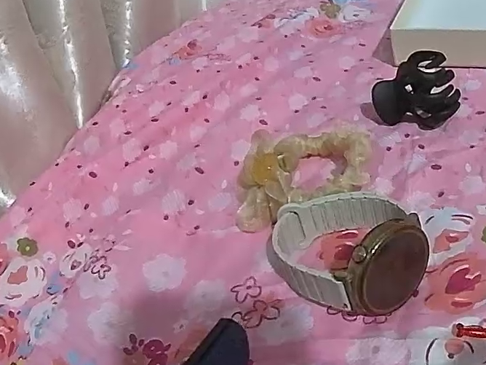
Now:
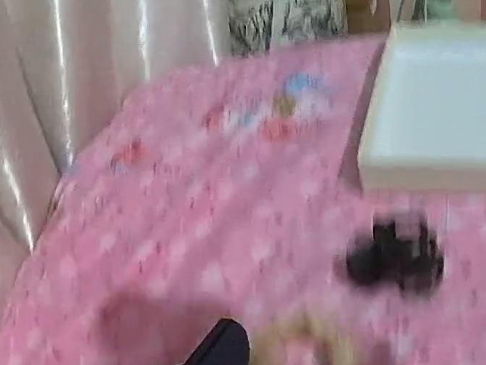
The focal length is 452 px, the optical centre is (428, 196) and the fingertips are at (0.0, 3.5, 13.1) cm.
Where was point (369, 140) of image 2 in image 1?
[402, 19]
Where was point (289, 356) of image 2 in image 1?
[310, 167]
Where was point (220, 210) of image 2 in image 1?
[264, 79]
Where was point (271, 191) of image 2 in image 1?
[311, 63]
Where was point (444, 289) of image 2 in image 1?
[459, 125]
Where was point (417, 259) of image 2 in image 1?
[435, 95]
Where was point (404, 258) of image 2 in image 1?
[424, 93]
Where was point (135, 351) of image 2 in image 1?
[169, 171]
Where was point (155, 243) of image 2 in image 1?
[202, 94]
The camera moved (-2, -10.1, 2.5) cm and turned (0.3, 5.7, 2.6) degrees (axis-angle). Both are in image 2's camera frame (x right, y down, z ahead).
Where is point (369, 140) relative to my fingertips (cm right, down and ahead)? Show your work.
Match in image 1: (402, 19)
Lens distortion: large, but it has little effect on this depth
Corrected for the turn = (402, 19) rotated by (-0.3, -5.7, -2.6) degrees = (349, 22)
Shift in y = 22 - 140 = -118 px
Pixels from centre = 22 - 196 = -174 px
Depth = (focal length · move down - pixels from centre · move ahead) / shift = (452 · (-10.1) - (-174) · 2.5) / (-118) = (-4565.2 - (-435)) / (-118) = -4130.2 / (-118) = 35.0 cm
Right of the camera = (x - centre x) · depth / focal length = (369 - 428) · 35.0 / 452 = -4.6 cm
Down from the camera = (y - centre y) · depth / focal length = (140 - 196) · 35.0 / 452 = -4.3 cm
Offset = (right, down, depth) - fingertips = (-4.6, -4.3, 35.0) - (0.0, 3.5, 13.1) = (-4.6, -7.8, 21.9) cm
Between the fingers? no
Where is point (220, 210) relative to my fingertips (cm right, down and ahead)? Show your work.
Match in image 1: (264, 79)
Lens distortion: too large to triangulate
Estimated depth ≈ 31.2 cm
Right of the camera ≈ -15.6 cm
Down from the camera ≈ 1.1 cm
Offset = (right, down, depth) - fingertips = (-15.6, 1.1, 31.2) - (0.0, 3.5, 13.1) = (-15.6, -2.4, 18.1) cm
Between the fingers? no
